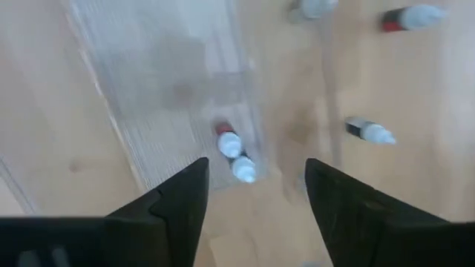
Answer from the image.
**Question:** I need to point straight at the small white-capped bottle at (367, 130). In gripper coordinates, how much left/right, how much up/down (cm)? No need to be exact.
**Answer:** right: 11 cm, down: 2 cm

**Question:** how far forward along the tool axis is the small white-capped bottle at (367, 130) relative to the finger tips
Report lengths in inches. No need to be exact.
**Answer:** around 5 in

